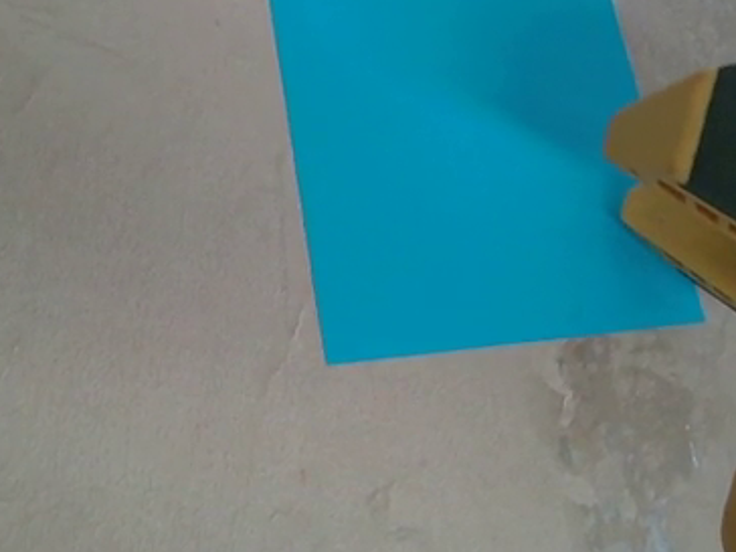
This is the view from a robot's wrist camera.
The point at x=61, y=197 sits 22.2 cm from the camera.
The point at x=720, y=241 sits 32.3 cm from the camera.
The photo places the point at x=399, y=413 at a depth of 26.6 cm.
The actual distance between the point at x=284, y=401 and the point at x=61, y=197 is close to 9.0 cm.
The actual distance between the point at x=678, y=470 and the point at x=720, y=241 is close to 9.3 cm.
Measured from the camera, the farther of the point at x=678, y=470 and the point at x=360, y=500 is the point at x=678, y=470.
